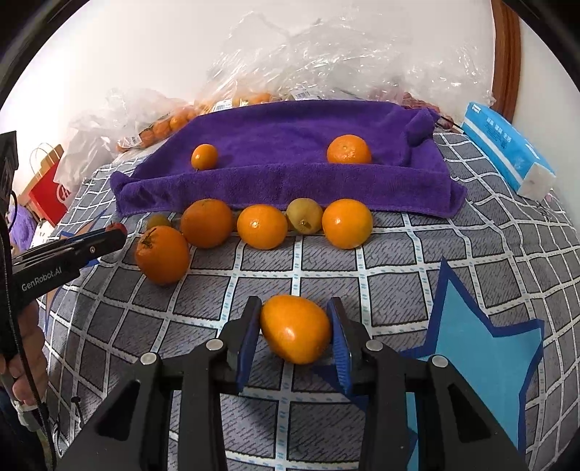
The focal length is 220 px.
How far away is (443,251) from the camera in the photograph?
0.134 meters

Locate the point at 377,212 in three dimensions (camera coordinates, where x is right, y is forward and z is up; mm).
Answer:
(66, 167, 27)

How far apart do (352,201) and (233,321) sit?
10.5 cm

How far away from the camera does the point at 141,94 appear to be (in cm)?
28.0

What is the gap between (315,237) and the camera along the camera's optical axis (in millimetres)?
163

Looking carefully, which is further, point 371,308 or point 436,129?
point 436,129

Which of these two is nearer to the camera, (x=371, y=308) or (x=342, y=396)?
(x=342, y=396)

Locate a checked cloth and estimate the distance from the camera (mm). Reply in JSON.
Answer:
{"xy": [471, 254], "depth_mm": 127}

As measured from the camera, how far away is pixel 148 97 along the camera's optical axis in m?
0.293

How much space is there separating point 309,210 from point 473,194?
0.593 feet

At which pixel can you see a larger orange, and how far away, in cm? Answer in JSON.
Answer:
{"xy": [349, 149], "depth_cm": 17.8}

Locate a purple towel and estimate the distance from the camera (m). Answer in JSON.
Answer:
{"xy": [290, 181], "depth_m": 0.164}

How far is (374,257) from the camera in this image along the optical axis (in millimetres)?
143

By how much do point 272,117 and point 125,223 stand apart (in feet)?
0.841

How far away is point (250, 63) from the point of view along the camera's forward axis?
0.311m

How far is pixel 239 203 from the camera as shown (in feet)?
0.585

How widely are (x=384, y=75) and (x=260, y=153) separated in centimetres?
23.2

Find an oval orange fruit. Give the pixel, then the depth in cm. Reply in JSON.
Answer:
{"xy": [295, 328], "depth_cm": 9.3}

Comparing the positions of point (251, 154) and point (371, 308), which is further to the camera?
point (251, 154)

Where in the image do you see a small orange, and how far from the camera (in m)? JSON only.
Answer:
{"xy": [204, 157], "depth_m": 0.221}

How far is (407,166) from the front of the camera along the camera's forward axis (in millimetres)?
188

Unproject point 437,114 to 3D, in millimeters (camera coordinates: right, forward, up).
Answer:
(154, 172, 143)
